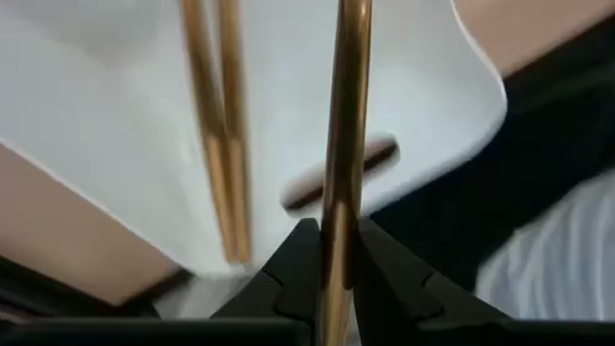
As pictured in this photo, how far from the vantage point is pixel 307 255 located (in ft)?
0.269

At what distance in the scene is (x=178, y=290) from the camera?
0.295 meters

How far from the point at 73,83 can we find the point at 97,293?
0.552 feet

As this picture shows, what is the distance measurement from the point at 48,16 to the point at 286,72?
0.343 ft

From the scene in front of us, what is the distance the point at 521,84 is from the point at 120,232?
0.265m

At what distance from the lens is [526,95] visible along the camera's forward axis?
0.837 ft

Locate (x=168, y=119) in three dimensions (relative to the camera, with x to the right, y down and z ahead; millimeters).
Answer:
(-70, -27, 203)

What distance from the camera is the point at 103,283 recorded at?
0.908ft

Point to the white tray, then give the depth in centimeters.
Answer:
(437, 89), 22.7 centimeters

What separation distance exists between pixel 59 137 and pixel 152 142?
0.138 feet

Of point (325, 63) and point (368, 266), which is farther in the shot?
point (325, 63)

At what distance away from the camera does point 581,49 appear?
9.65 inches

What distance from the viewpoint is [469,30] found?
22.1cm

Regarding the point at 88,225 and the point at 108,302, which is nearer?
the point at 88,225

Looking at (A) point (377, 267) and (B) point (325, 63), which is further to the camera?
(B) point (325, 63)

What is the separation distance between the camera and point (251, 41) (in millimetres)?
190

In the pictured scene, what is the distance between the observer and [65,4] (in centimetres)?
15.7

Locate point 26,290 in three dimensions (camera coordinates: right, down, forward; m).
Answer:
(-0.171, 0.072, 0.244)
